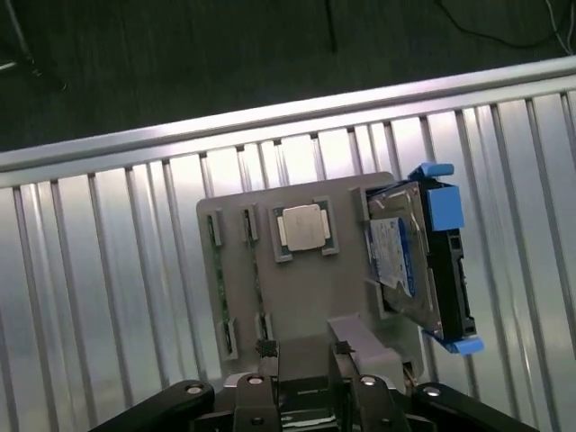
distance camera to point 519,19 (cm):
126.5
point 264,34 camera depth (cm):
123.1
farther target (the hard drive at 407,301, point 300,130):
point 300,130
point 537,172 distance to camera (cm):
38.3
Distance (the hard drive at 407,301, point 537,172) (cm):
24.4
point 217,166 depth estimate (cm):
37.3
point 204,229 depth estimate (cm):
36.3
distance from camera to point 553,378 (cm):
37.5
